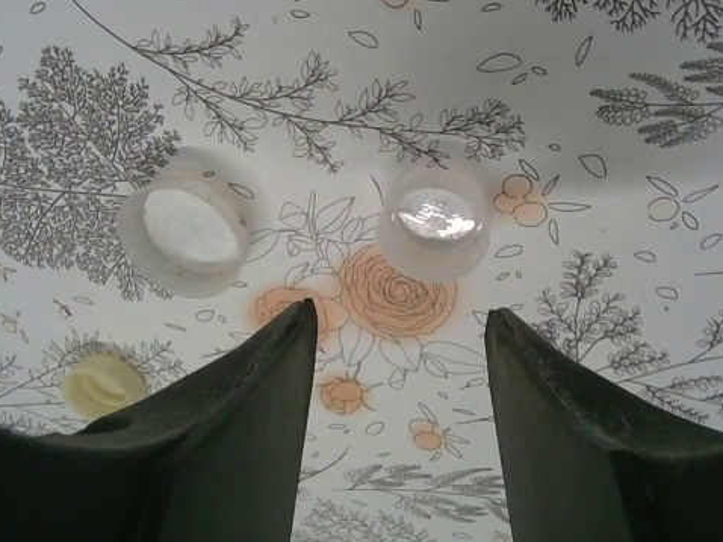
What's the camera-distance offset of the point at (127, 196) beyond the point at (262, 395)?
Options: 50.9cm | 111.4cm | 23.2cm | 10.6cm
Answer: 10.6cm
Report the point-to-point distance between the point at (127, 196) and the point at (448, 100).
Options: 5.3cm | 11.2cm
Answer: 11.2cm
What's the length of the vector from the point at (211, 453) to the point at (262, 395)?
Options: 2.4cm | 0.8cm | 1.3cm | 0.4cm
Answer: 2.4cm
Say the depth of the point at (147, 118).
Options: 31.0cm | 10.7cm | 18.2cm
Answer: 18.2cm
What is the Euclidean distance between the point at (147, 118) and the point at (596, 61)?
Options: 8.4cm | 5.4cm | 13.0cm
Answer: 13.0cm
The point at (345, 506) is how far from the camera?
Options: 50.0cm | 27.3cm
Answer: 27.3cm
